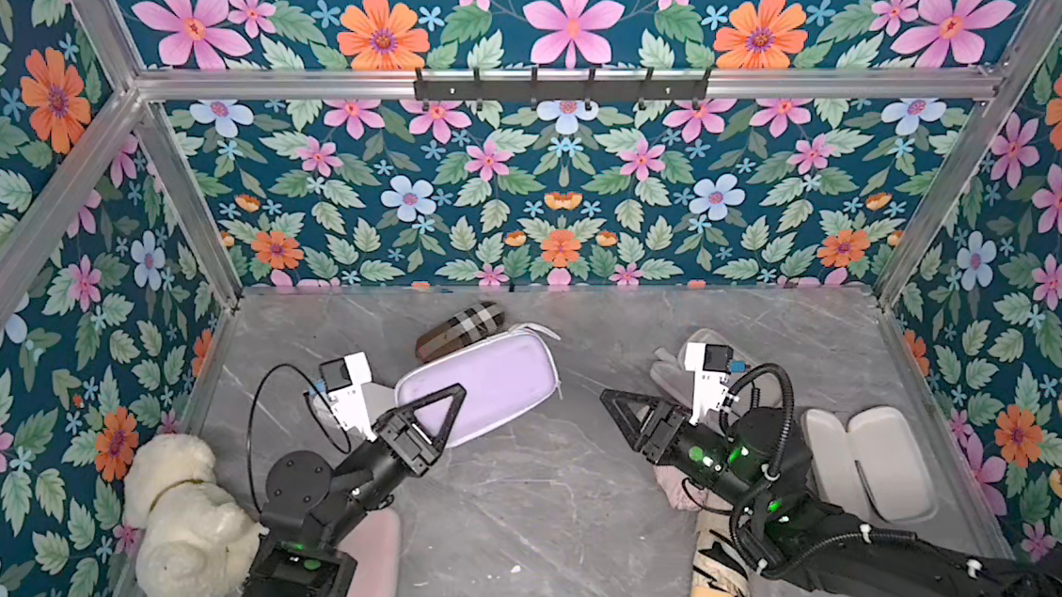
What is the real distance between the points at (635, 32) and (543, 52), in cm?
12.4
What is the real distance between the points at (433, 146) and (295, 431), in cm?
48.2
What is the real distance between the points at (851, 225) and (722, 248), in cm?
21.4
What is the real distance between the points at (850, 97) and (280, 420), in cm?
97.1
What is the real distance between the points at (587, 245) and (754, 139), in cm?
31.6
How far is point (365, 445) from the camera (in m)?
0.688
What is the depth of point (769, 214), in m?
1.150
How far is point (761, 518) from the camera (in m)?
0.669
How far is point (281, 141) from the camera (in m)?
1.032
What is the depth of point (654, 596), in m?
0.891
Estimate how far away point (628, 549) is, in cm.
93.2
